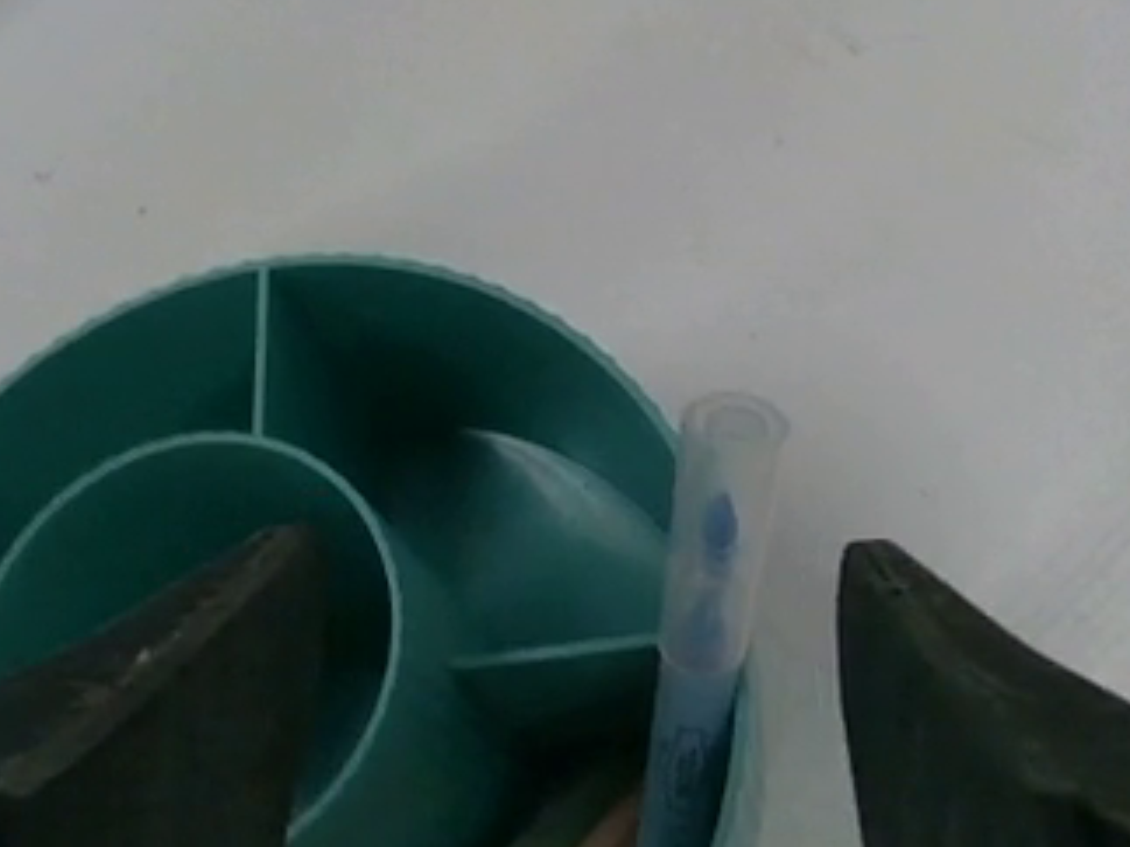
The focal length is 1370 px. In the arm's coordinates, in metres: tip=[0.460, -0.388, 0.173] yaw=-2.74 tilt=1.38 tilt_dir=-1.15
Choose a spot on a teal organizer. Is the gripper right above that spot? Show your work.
Teal organizer: at (477, 470)
Where the gripper would land: (650, 746)
Offset right in the image ≈ -0.036 m
Offset up in the image ≈ 0.060 m
Image right, in the arm's axes = (cos(yaw), sin(yaw)) = (cos(-2.74), sin(-2.74)) = (-0.920, -0.391)
Image up, in the arm's axes = (-sin(yaw), cos(yaw)) = (0.391, -0.920)
Move = offset right × image right + offset up × image up = -0.036 × (-0.920, -0.391) + 0.060 × (0.391, -0.920) = (0.057, -0.041) m
Target = tip + move = (0.460, -0.388) + (0.057, -0.041) = (0.517, -0.429) m
Distance to move = √(0.057² + (-0.041)²) = 0.070 m
Lined up (within 0.02 m)? 0.070 ≥ 0.02, so no
